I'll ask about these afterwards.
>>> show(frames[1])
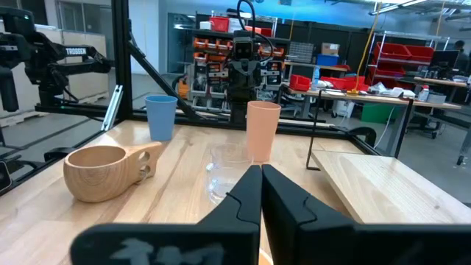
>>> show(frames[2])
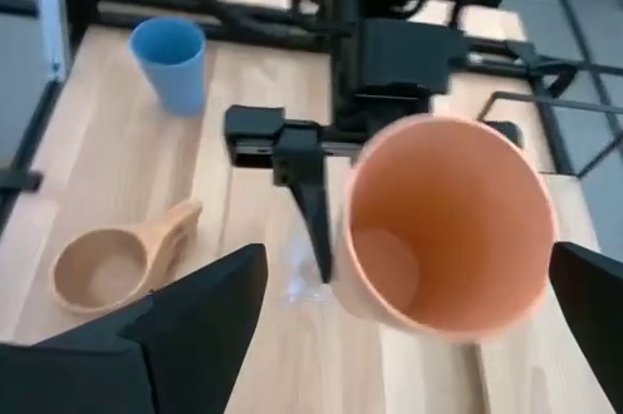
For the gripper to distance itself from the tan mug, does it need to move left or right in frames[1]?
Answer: Right.
